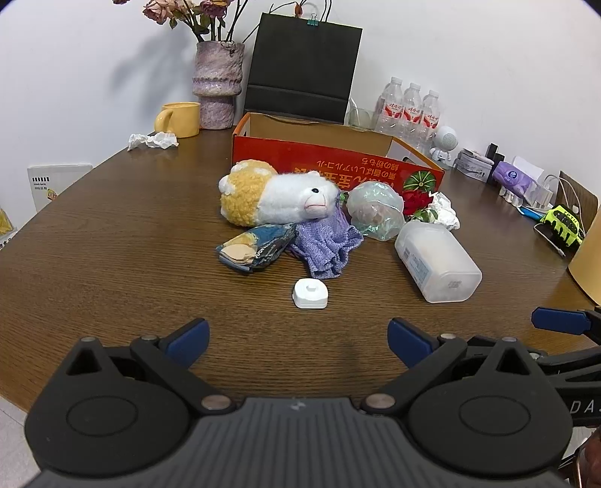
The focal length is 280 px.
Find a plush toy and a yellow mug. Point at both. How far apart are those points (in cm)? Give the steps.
Plush toy: pixel (257, 195), depth ≈ 26.4 cm
Yellow mug: pixel (180, 117), depth ≈ 54.0 cm
Offset in the image plane ≈ 33.5 cm
Depth offset = 54.0 − 26.4 = 27.6 cm
Distance = √(offset in the image plane² + depth offset²) = √(33.5² + 27.6²) = 43.4 cm
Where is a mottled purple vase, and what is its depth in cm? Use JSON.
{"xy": [218, 70], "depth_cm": 55.8}
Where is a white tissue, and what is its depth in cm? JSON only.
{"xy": [161, 139], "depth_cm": 50.7}
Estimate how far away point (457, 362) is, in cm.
7.9
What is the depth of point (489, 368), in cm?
6.6
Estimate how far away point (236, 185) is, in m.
0.26
